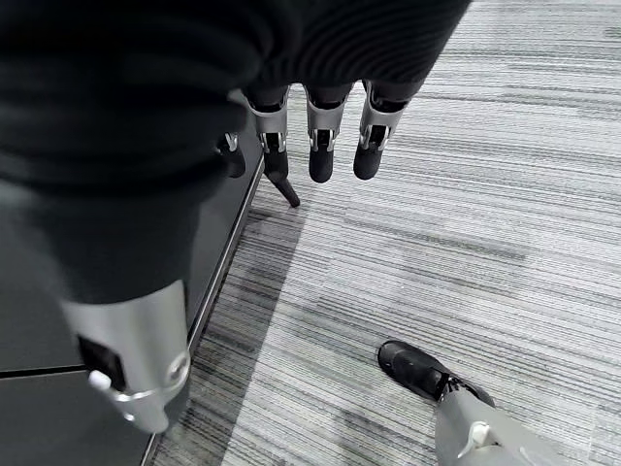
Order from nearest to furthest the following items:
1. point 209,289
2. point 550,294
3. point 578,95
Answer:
point 209,289 < point 550,294 < point 578,95

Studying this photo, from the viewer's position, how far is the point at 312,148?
7.03 inches

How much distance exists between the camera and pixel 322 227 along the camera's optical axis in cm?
65.7

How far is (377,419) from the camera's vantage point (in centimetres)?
52.2

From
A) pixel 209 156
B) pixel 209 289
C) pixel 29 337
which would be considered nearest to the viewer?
pixel 209 156

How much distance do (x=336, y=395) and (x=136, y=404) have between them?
53.0cm

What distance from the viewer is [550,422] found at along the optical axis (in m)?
0.45

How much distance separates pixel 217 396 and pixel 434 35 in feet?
2.19

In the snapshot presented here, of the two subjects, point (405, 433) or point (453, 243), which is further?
point (453, 243)

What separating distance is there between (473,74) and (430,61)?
2.470 ft

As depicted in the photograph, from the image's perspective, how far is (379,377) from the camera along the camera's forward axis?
0.54 m

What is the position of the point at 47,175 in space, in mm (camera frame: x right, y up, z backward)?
(-43, 12, -53)

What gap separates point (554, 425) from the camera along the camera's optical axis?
45.1 centimetres

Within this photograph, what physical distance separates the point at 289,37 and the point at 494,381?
0.59 m

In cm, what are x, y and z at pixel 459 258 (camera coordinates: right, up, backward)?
(29.9, -2.3, -56.0)

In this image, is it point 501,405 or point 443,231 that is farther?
point 443,231

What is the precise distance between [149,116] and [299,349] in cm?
58.3

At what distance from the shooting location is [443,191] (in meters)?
0.61

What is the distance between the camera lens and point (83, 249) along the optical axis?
2.42 inches

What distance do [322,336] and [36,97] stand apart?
0.58 metres

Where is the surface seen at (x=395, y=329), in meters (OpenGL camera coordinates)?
(0.181, -0.151, -0.555)

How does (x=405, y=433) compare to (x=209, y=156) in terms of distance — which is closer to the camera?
(x=209, y=156)

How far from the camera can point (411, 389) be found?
0.51 m
